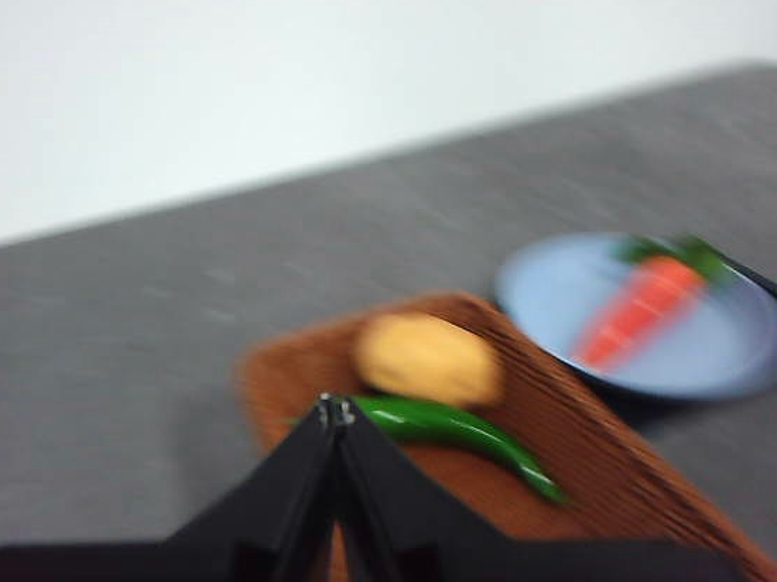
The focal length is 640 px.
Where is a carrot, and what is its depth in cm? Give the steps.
Position in the image: (661, 288)
Edge pixels: (615, 296), (657, 331)
Apparent span = √((657 − 615)² + (331 − 296)²) = 55 px
True span ≈ 4.1 cm
Distance = focal length × true span / apparent span = 640 × 4.1 / 55 = 47.7 cm
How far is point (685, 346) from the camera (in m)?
0.499
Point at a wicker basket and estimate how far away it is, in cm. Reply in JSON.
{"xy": [627, 493], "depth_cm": 35.1}
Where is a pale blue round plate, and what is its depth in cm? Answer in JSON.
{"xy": [715, 355], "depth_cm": 48.7}
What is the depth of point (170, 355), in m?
0.558
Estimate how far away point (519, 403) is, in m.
0.428
